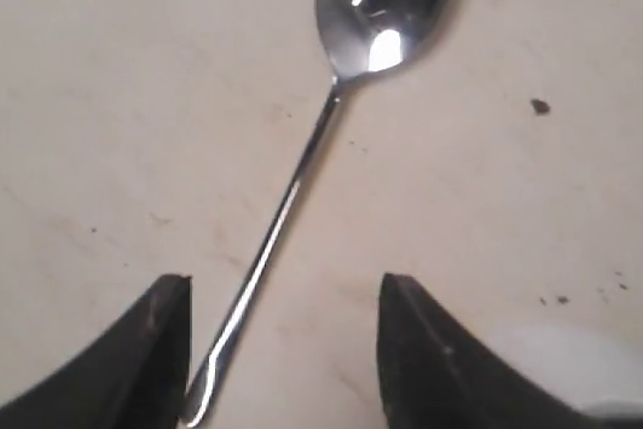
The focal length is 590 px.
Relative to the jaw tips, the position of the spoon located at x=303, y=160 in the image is higher.
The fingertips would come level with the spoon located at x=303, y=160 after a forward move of 8.6 centimeters.
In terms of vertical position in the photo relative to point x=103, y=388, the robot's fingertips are further up.
